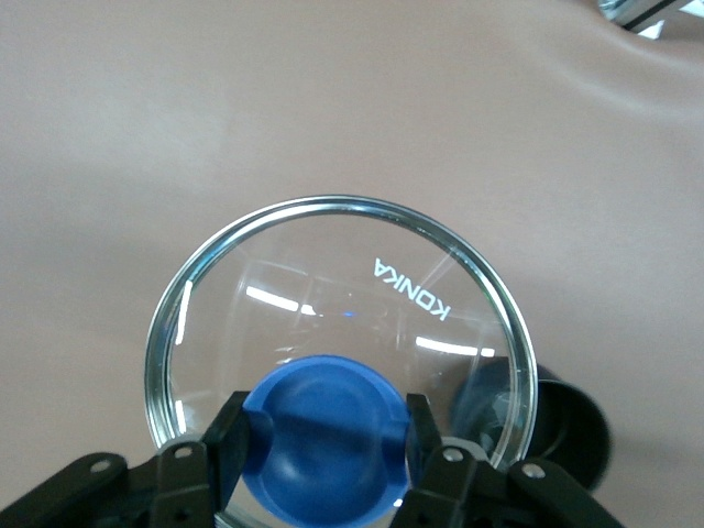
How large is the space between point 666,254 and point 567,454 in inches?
10.93

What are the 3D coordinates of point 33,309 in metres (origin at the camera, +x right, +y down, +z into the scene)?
(-0.397, 0.050, 0.521)

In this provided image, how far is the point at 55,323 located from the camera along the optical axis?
523mm

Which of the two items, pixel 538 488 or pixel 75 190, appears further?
pixel 75 190

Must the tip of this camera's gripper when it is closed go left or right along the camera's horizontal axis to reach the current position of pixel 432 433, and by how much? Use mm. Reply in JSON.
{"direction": "right", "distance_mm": 34}

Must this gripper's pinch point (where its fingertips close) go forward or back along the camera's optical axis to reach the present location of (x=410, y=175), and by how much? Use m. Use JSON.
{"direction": "forward", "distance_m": 0.346}

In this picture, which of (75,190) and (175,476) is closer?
(175,476)

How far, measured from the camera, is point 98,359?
20.85 inches

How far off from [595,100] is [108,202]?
0.59 meters

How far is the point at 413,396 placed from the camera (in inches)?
6.06

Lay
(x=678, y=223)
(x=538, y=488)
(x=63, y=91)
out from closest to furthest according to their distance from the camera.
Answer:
(x=538, y=488) < (x=63, y=91) < (x=678, y=223)

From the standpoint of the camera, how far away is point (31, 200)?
50.5 centimetres

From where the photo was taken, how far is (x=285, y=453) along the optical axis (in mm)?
146

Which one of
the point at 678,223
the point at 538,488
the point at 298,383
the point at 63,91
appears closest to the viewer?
the point at 538,488

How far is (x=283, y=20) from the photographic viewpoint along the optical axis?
486 millimetres

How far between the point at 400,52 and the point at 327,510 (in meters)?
0.49

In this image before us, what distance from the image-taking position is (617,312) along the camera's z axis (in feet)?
1.76

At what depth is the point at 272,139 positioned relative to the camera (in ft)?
1.65

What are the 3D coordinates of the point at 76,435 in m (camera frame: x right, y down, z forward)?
(-0.357, 0.213, 0.541)

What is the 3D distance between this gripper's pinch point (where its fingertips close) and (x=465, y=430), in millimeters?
263

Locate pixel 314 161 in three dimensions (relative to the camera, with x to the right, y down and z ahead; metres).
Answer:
(-0.049, -0.128, 0.506)

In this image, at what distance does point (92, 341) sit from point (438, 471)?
1.795ft

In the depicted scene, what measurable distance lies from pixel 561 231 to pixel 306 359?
46.7 centimetres

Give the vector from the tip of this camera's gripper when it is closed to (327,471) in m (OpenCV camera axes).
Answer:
(0.001, 0.007, -0.018)

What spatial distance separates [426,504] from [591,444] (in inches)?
19.58

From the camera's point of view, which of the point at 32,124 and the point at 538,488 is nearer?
the point at 538,488

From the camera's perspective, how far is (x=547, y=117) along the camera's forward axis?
50.5 cm
